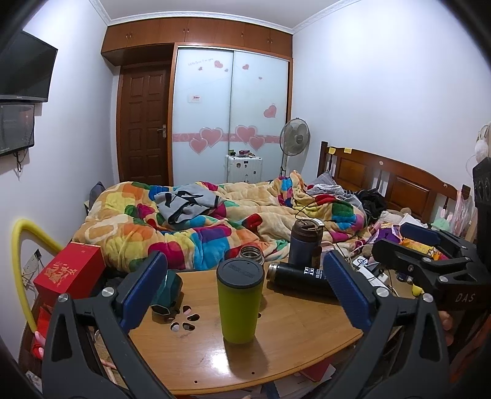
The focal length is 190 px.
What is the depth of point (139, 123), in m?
2.35
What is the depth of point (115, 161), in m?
2.39
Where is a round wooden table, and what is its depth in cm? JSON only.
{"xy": [276, 347], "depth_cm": 27.6}
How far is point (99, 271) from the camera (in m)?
0.48
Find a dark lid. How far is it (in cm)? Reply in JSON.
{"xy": [240, 273], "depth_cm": 24.2}
